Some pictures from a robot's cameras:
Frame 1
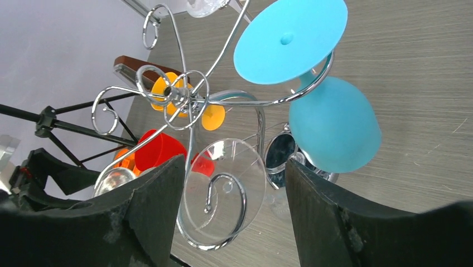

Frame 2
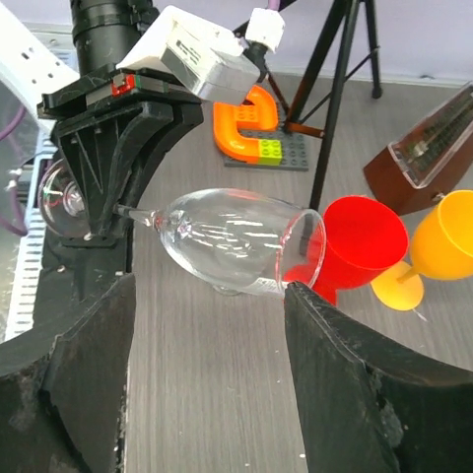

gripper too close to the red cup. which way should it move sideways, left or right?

left

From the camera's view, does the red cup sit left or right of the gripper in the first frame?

left

